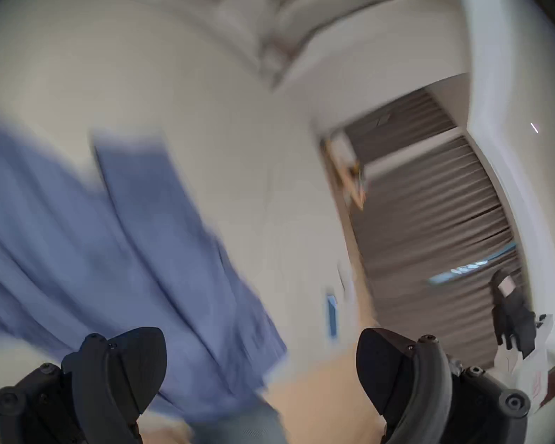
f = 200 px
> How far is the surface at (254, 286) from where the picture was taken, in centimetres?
It's 36.9cm away.
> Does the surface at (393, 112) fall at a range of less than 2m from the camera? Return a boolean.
false
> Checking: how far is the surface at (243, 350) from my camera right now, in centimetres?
Approximately 28.0cm.
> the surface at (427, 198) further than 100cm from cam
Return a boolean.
true
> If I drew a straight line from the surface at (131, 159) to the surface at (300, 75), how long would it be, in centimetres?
roughly 180.8cm
